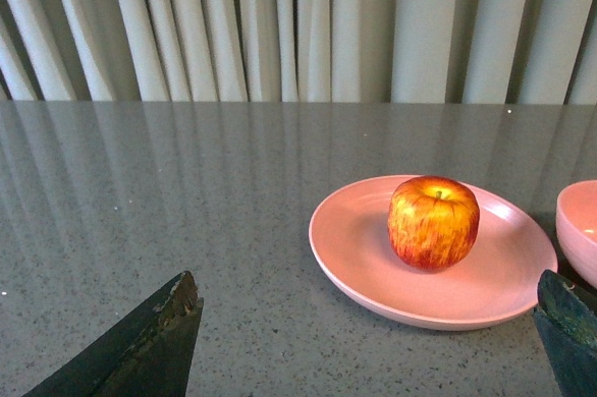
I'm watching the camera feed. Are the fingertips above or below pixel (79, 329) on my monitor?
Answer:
above
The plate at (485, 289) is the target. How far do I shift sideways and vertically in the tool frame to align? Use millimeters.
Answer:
114 right; 149 down
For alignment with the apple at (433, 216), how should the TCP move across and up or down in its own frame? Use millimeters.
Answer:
70 right; 91 down
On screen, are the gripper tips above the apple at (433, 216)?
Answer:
no
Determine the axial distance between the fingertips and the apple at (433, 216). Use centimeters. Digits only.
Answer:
16.4
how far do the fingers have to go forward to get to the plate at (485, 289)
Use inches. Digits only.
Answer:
5.9
